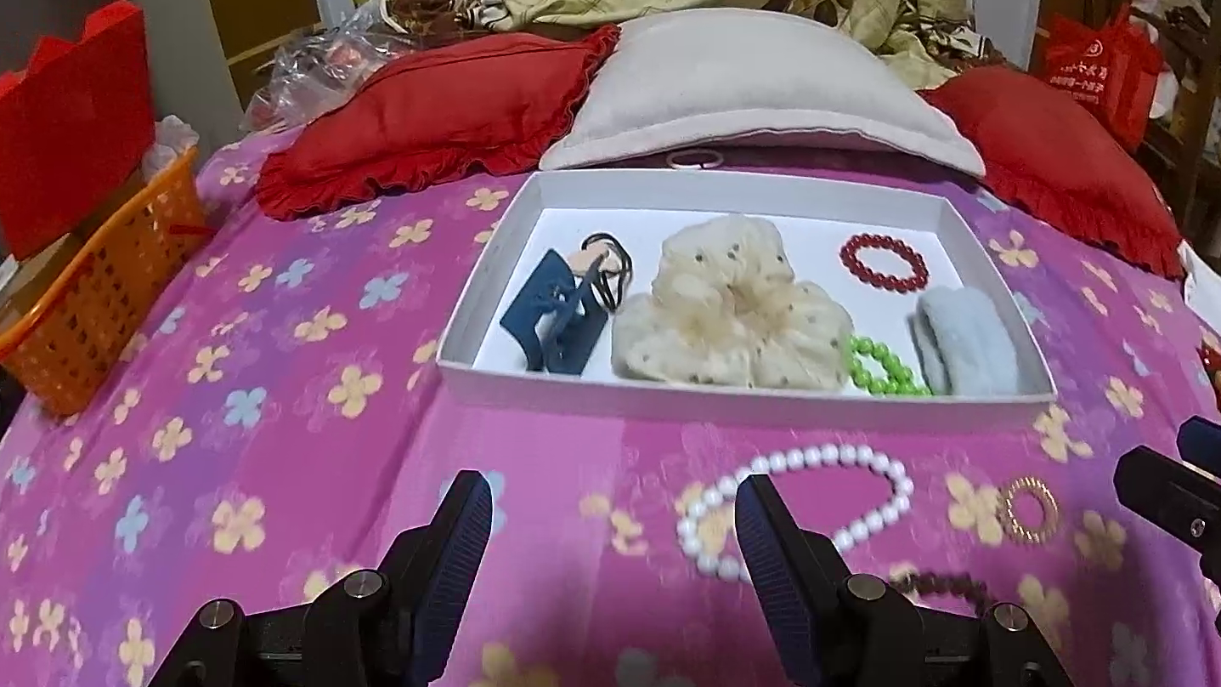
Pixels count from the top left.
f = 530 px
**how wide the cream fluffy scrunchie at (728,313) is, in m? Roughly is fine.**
0.11 metres.

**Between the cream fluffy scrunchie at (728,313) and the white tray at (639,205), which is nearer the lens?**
The cream fluffy scrunchie.

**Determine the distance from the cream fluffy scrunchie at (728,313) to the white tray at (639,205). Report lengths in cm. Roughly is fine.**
17 centimetres.

